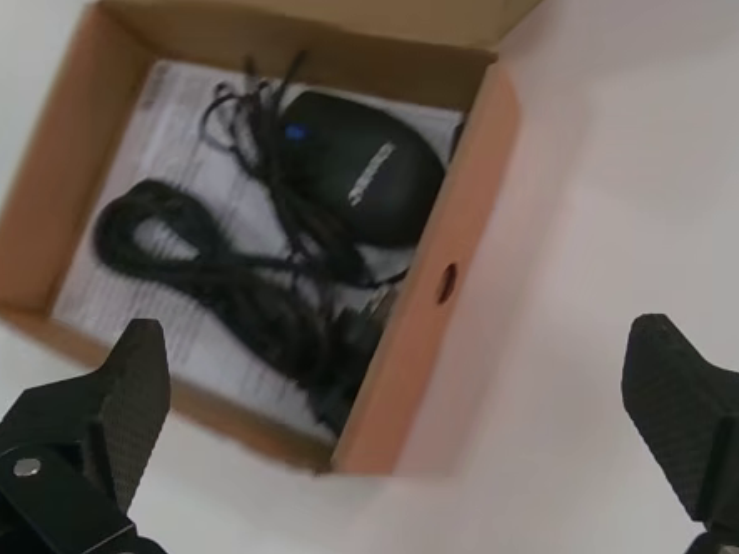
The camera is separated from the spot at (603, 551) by 29.3cm.
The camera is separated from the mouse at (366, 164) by 34.7cm.
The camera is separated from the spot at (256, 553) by 35.2cm.
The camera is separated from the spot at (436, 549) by 31.9cm.
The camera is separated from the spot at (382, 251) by 35.7cm.
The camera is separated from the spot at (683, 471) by 12.3cm.
